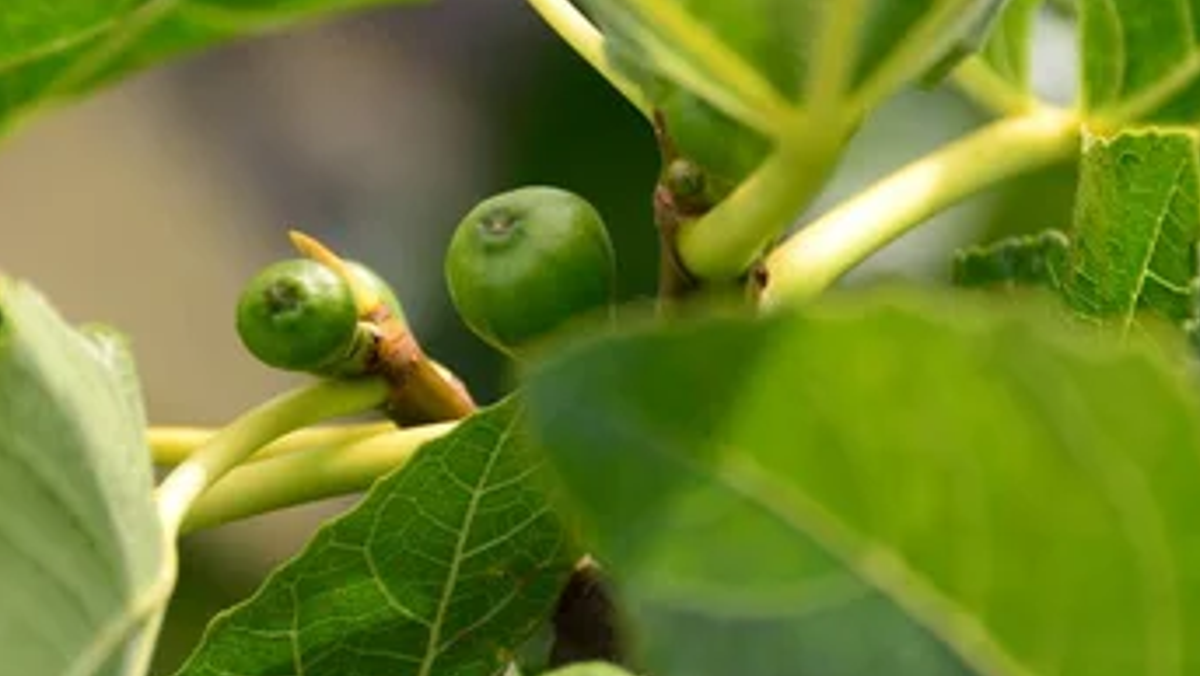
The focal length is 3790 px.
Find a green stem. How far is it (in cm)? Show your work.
Location: (914, 201)
Opposite edges: (764, 288), (1072, 113)
Apparent span = sqrt((1072 - 764)^2 + (288 - 113)^2) = 354 px
True span ≈ 3.8 cm
Distance from the camera = focal length * true span / apparent span = 3790 * 3.8 / 354 = 40.7 cm
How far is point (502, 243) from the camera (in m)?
0.390
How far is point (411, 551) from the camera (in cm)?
37.4
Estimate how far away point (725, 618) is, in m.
0.284
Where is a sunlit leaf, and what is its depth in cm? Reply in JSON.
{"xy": [33, 565], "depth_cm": 30.5}
